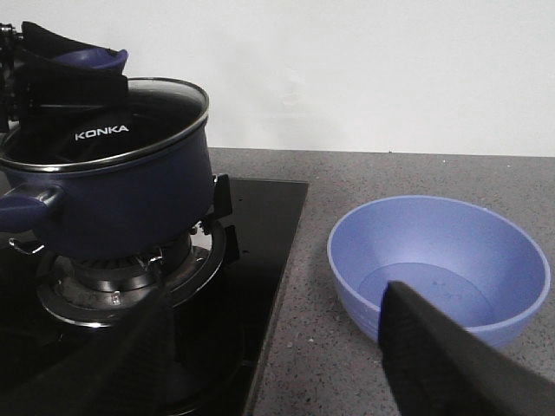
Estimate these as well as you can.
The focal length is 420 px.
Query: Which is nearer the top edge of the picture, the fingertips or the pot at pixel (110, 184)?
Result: The pot at pixel (110, 184)
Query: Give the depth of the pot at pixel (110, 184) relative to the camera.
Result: Approximately 29.6 centimetres
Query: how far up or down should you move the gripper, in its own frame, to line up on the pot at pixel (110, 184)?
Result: 2.3 centimetres down
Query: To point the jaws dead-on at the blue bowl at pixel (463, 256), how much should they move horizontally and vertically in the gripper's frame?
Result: 15.8 centimetres to the right and 10.3 centimetres down
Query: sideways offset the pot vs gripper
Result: 11.6 centimetres to the left
